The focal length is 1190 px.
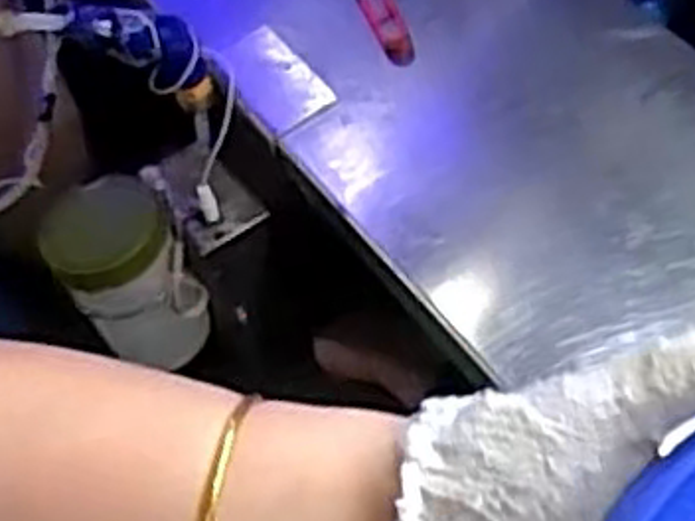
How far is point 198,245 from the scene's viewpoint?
763 millimetres

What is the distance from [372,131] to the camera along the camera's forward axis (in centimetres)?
71.8

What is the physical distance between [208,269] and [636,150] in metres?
0.28

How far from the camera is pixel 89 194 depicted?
2.503 ft

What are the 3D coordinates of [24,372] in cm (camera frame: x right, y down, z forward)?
(-10.5, 3.5, 41.2)

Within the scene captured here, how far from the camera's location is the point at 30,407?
39.9 centimetres

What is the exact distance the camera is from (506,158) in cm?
68.8

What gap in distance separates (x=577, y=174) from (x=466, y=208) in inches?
2.60

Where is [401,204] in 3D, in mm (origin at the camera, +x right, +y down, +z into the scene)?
(32, -33, 679)

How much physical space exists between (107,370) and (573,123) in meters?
0.37

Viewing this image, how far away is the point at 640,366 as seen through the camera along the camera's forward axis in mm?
335

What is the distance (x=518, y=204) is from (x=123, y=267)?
0.820 feet

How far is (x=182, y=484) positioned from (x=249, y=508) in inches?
0.87

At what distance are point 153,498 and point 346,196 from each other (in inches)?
12.95

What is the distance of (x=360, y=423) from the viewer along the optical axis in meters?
0.40

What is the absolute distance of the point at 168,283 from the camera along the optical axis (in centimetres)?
77.4

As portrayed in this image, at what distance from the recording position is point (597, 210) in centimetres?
65.1

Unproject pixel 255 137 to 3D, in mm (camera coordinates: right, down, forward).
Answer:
(-57, -80, 761)
